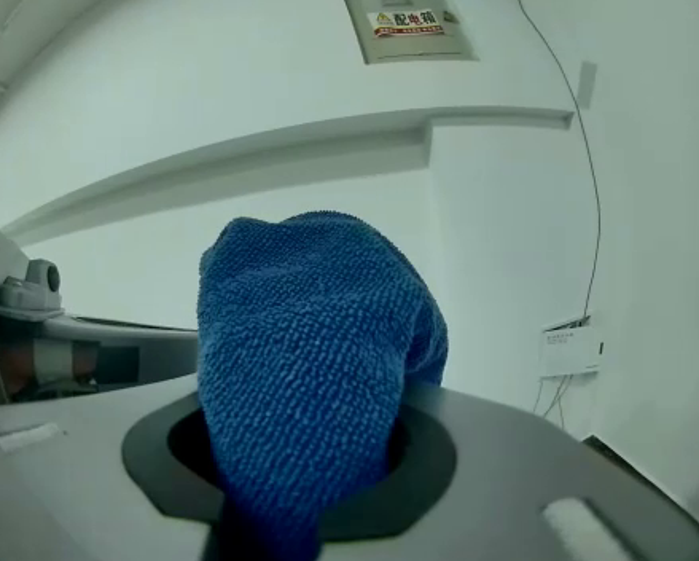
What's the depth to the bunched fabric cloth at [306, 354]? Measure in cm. roughly 6.3 centimetres
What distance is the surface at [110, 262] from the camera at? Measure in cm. roughly 83.3 centimetres
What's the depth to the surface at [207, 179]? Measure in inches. roughly 31.8 inches
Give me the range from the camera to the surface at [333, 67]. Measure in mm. roughly 638 millimetres
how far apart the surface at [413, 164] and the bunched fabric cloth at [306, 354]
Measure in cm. roughly 94.5 centimetres
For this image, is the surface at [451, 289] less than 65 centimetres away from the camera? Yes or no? no
